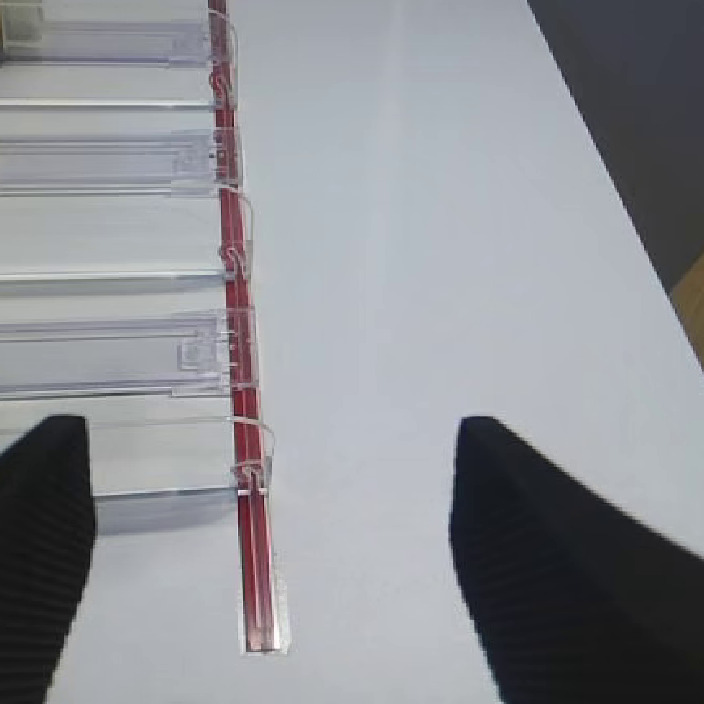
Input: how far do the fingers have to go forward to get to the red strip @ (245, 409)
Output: ~18.1 cm.
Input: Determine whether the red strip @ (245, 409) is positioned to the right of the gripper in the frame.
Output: No.
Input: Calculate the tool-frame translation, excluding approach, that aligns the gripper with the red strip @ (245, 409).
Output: 1.2 cm to the left; 8.8 cm down.
